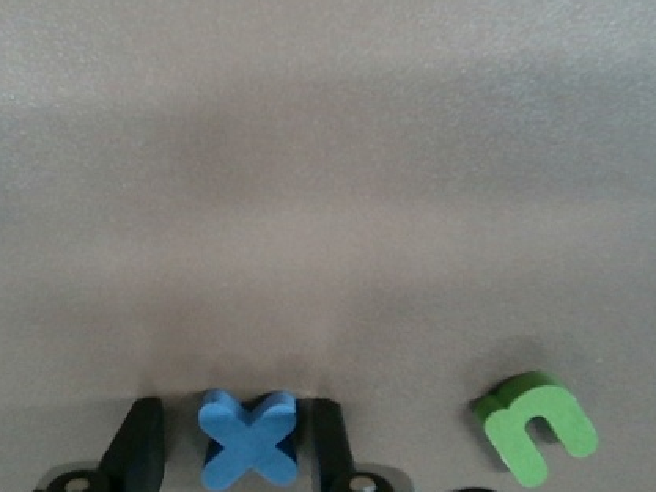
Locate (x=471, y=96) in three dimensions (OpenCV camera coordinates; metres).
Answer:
(0.033, -0.034, 0.142)

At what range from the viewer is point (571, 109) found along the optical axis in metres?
0.145

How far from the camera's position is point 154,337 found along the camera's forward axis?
148 mm

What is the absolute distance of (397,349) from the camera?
0.508 ft

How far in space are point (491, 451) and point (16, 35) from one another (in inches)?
6.09

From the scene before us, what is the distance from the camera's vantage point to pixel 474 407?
16.1 cm

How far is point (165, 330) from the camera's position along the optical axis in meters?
0.148

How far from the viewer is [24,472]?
0.501 feet

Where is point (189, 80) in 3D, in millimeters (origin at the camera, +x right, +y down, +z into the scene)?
(-32, -38, 135)

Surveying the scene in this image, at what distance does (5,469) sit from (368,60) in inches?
5.39

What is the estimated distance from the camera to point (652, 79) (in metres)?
0.146

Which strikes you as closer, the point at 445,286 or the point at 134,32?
the point at 134,32

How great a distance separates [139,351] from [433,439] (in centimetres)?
7.9

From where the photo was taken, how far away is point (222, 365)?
15.1 centimetres

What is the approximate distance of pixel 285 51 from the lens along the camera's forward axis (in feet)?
0.445

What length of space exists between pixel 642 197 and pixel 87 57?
0.134 metres

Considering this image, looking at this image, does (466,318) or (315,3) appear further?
(466,318)

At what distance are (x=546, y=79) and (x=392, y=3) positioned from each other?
40 mm

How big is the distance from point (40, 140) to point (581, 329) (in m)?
0.139

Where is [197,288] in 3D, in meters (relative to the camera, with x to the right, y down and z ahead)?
(-0.032, 0.010, 0.146)
